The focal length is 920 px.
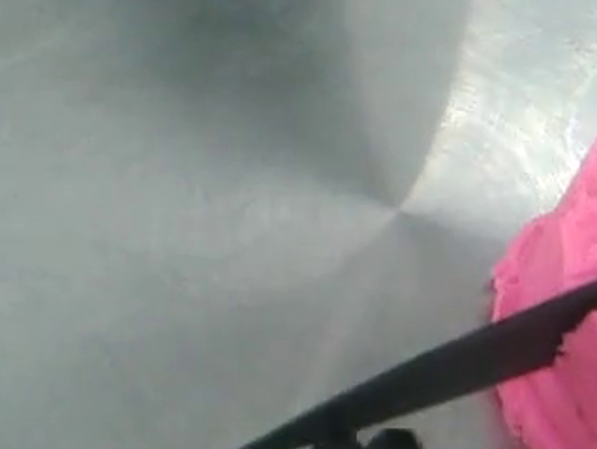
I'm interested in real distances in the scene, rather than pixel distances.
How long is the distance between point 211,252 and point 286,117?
0.04m

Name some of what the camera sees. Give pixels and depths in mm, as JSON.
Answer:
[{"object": "black knife", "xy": [507, 356], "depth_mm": 130}, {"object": "steel plate", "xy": [96, 218], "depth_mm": 166}]

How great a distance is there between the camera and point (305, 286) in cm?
15.7

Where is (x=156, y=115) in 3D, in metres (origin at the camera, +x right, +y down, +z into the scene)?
(-0.027, -0.021, 0.182)

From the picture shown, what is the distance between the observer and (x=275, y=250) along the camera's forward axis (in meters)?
0.16

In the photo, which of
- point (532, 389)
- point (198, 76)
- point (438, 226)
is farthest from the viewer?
point (198, 76)

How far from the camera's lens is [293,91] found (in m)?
0.19

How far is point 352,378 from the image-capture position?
145 millimetres

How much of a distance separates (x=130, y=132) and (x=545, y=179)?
0.08 m

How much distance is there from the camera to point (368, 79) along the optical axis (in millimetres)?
189

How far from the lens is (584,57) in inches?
7.63

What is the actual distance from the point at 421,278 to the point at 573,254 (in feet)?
0.11

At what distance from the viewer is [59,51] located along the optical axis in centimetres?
19.2

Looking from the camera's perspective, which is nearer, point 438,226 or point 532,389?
point 532,389

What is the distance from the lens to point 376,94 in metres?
0.19

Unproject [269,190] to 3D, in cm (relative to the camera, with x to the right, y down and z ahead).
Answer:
(-0.5, -0.6, 17.1)
